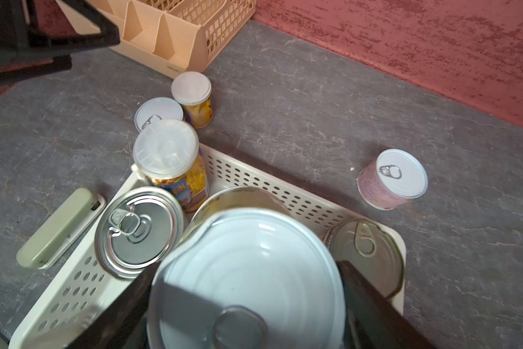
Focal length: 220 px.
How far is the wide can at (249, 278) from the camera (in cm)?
8.2
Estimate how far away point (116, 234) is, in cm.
21.6
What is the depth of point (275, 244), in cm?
8.2
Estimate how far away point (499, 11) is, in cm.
38.5
